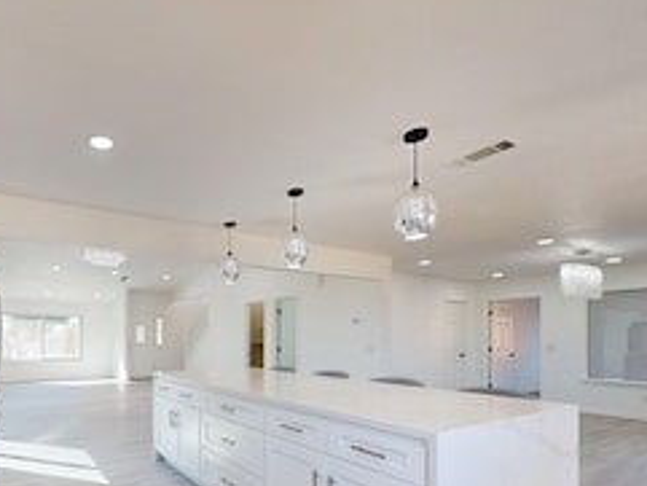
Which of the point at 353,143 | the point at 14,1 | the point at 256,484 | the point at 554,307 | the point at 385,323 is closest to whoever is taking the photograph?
the point at 14,1

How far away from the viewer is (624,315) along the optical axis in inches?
346

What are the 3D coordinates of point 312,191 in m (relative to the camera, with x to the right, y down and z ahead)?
(-0.19, -0.34, 4.07)

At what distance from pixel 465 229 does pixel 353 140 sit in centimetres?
279

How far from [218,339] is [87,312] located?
11.3 ft

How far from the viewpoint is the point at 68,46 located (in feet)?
6.26

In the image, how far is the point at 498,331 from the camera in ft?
34.9

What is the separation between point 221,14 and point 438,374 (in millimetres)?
8415

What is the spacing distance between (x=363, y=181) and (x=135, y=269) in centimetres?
474

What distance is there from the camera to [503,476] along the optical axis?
213 cm

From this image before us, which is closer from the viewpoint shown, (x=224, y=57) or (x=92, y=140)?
(x=224, y=57)

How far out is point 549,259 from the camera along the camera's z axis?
7.75 m

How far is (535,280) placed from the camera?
380 inches

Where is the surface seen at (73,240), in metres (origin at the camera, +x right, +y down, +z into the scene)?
(-2.19, -0.03, 4.00)

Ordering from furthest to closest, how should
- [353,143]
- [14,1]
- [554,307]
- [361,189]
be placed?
[554,307]
[361,189]
[353,143]
[14,1]

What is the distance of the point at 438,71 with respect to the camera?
8.15 ft

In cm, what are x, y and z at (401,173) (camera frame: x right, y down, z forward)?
(39, -40, 381)

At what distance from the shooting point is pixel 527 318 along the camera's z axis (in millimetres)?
11149

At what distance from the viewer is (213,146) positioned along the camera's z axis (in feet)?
9.97

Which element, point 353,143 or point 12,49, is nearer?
point 12,49

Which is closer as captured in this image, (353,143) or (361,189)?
(353,143)

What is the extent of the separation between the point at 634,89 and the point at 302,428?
2091 mm

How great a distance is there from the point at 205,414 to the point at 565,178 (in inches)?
115
